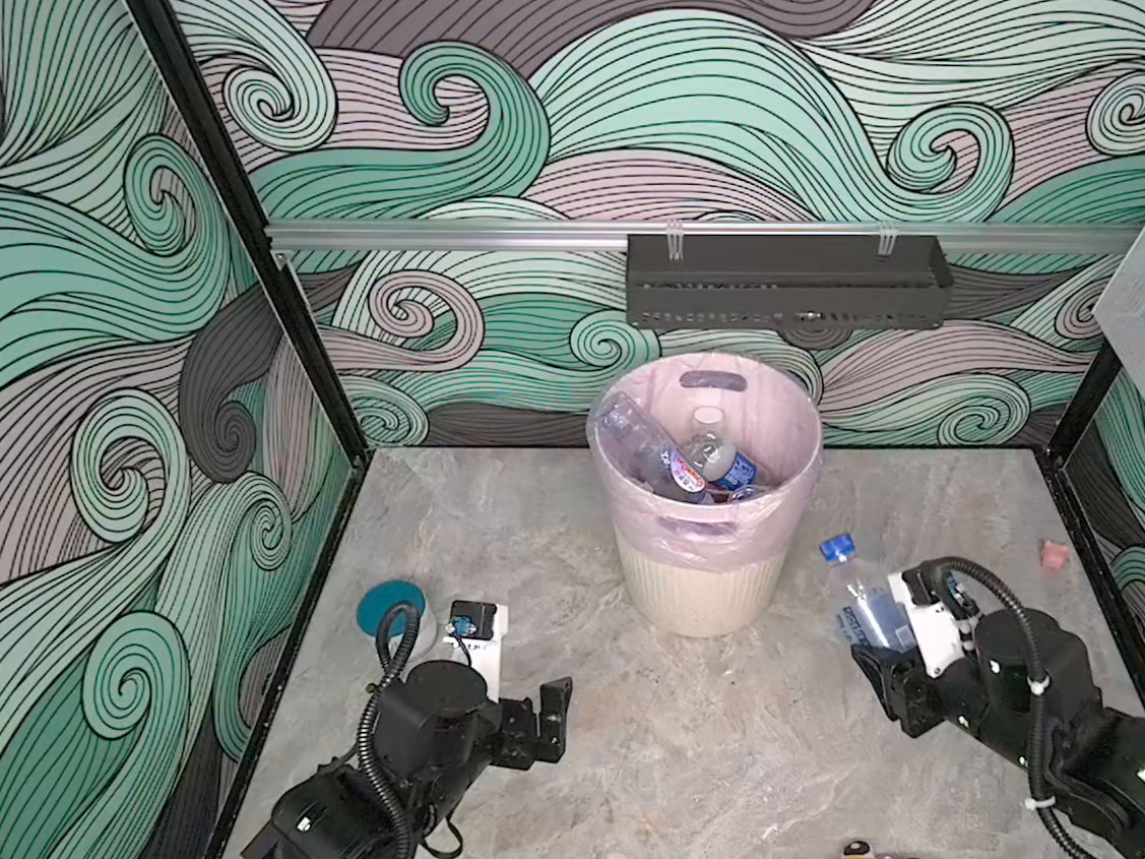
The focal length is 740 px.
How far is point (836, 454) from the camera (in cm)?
123.5
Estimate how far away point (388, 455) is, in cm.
123.4
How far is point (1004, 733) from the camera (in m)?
0.551
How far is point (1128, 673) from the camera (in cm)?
97.6
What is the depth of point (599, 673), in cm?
97.6
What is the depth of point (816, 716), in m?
0.937
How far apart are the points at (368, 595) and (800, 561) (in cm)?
60.1
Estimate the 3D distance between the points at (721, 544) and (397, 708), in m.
0.382
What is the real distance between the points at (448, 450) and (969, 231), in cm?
85.9
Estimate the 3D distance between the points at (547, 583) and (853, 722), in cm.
46.3
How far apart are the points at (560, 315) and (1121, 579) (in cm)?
93.1
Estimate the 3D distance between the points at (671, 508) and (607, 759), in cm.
34.0
